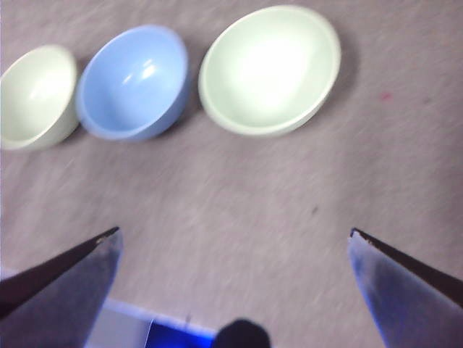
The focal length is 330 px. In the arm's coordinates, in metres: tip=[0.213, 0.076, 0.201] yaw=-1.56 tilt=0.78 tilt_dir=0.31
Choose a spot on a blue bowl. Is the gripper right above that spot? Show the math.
Blue bowl: pixel (134, 85)
Spot straight below the gripper: (292, 272)
Gap right in the image ≈ -0.193 m
Gap up in the image ≈ 0.234 m
Image right, in the arm's axes = (cos(yaw), sin(yaw)) = (cos(-1.56), sin(-1.56)) = (0.011, -1.000)
Image up, in the arm's axes = (-sin(yaw), cos(yaw)) = (1.000, 0.011)
Move = gap right · image right + gap up · image up = -0.193 · (0.011, -1.000) + 0.234 · (1.000, 0.011) = (0.232, 0.196) m
Target = tip + move = (0.213, 0.076) + (0.232, 0.196) = (0.445, 0.272) m
Distance to move = √(0.232² + 0.196²) = 0.304 m
Lined up (within 0.02 m)? 0.304 ≥ 0.02, so no
